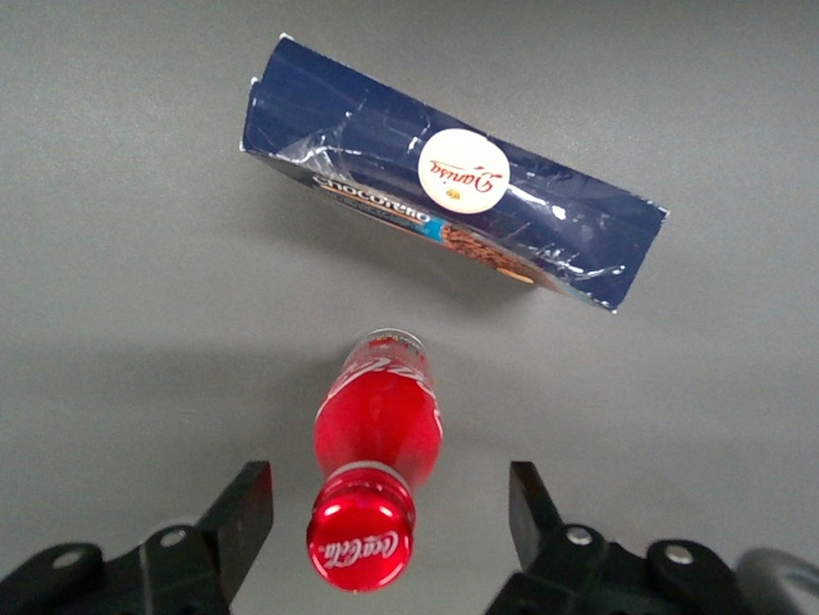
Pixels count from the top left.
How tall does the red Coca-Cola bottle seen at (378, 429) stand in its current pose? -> It's 184 mm tall.
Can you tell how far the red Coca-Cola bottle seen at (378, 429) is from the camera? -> Approximately 165 mm.
